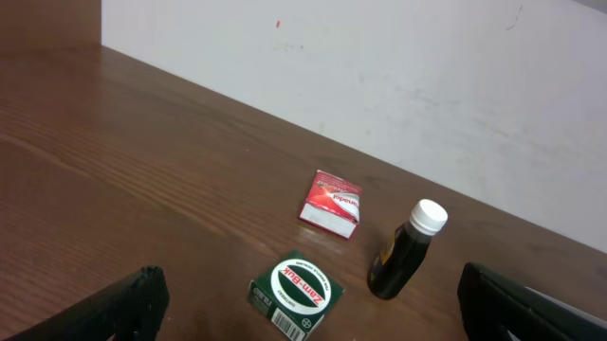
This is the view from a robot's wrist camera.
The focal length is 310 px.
Question: Does the dark bottle near [399, 260] fall inside the left half of the frame?
Answer: no

Question: If the white cap near [429, 214] were knocked straight sideways toward the farther of the photo's left and right edges, which edge would it head for, right or left?
Answer: left

